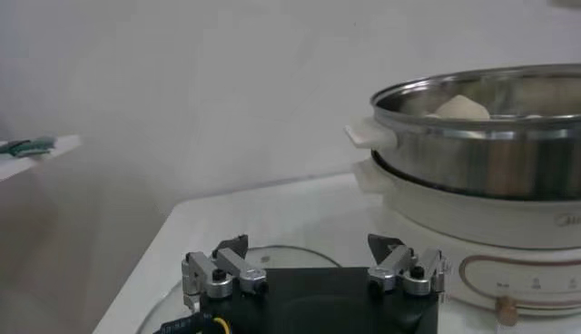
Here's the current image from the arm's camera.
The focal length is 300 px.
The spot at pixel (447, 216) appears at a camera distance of 30.3 cm.
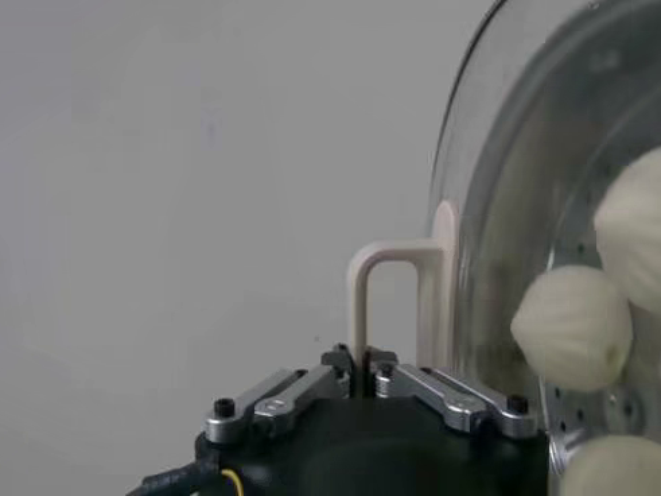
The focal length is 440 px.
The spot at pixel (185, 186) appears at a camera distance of 49.9 cm.
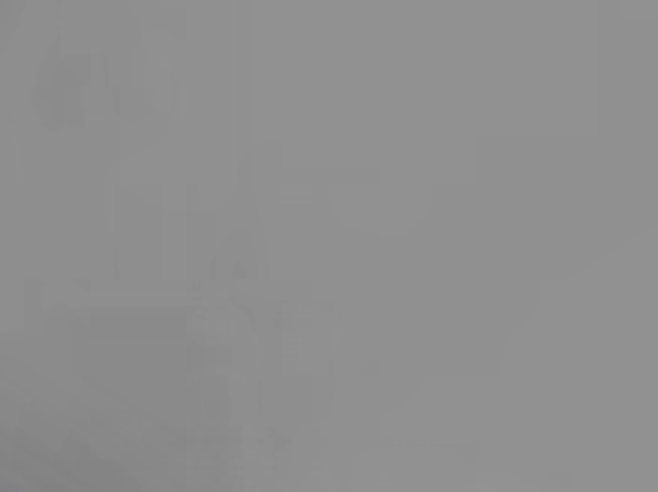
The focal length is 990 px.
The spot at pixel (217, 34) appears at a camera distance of 67.5 cm.
